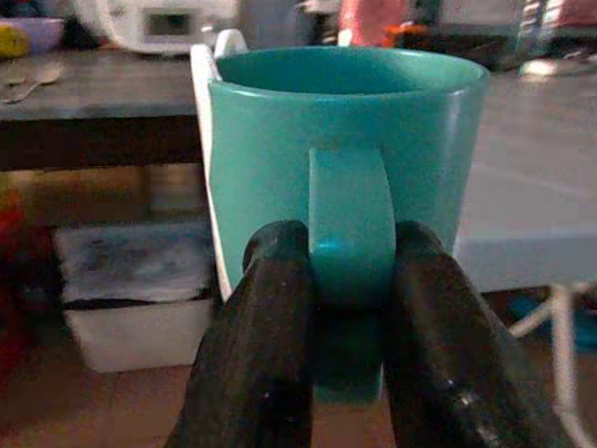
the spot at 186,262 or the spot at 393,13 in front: the spot at 393,13
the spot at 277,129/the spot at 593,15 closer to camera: the spot at 277,129
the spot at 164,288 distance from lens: 976 millimetres
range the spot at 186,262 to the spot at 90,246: 253 millimetres
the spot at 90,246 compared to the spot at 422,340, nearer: the spot at 422,340
